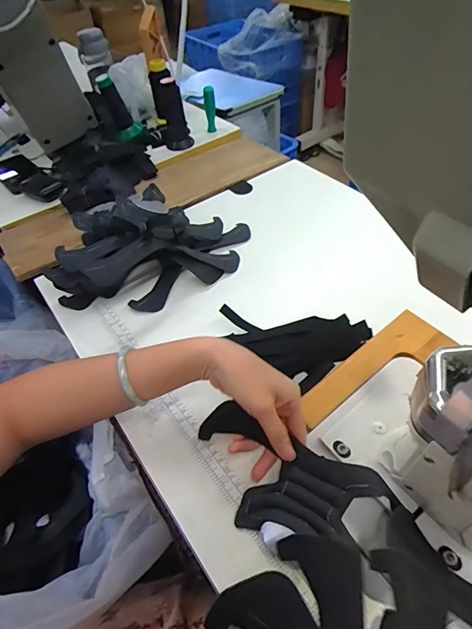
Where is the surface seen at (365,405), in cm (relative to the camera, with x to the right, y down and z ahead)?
(13.4, 9.4, 40.3)

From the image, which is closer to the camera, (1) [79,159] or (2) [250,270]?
(2) [250,270]

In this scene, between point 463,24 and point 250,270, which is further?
point 250,270

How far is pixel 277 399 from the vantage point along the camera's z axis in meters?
0.360

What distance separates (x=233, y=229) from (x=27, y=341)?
0.411 m

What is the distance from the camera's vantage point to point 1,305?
1040mm

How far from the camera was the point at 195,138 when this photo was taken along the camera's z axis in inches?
35.58

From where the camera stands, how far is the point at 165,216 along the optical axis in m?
0.567

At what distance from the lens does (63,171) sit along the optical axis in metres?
0.822

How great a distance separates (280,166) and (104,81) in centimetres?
39.1

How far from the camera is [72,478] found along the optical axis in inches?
23.58

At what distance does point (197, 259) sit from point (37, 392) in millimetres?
302

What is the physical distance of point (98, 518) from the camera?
539 mm

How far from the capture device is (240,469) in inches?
15.41

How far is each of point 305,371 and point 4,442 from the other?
0.304 metres

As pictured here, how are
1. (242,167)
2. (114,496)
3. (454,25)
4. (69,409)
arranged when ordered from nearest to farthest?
(454,25)
(69,409)
(114,496)
(242,167)

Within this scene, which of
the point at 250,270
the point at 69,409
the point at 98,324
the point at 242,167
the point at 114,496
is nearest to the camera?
the point at 69,409

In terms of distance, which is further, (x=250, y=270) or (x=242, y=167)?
(x=242, y=167)

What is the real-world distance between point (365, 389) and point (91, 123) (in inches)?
32.95

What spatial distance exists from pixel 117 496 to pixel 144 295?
268 mm

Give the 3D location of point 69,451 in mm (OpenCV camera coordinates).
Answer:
(-270, 222, 634)

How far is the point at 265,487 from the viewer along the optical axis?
0.365 metres

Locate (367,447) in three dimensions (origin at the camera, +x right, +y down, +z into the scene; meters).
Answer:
(0.126, 0.128, 0.374)
